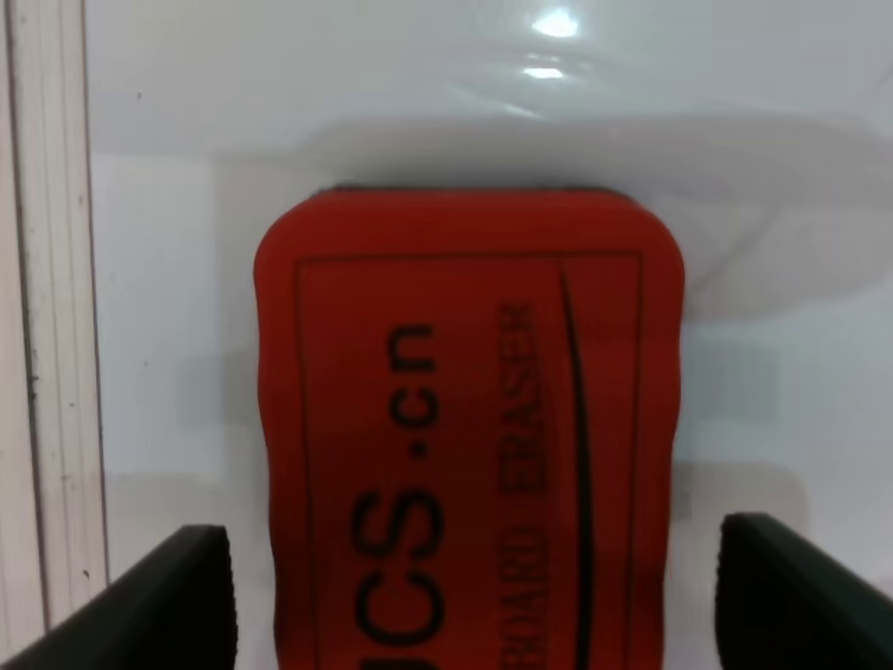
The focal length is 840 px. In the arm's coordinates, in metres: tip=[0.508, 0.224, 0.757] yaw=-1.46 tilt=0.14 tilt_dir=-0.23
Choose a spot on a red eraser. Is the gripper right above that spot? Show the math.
Red eraser: at (469, 348)
Going straight down, the gripper lands at: (476, 546)
Error right in the image ≈ -0.002 m
Error up in the image ≈ 0.031 m
Image right, in the arm's axes = (cos(yaw), sin(yaw)) = (cos(-1.46), sin(-1.46)) = (0.111, -0.994)
Image up, in the arm's axes = (-sin(yaw), cos(yaw)) = (0.994, 0.111)
Move = error right × image right + error up × image up = -0.002 × (0.111, -0.994) + 0.031 × (0.994, 0.111) = (0.031, 0.005) m
Goal = tip + move = (0.508, 0.224) + (0.031, 0.005) = (0.539, 0.229) m
Length of the move = √(0.031² + 0.005²) = 0.031 m
Lined up (within 0.02 m)? 0.031 ≥ 0.02, so no
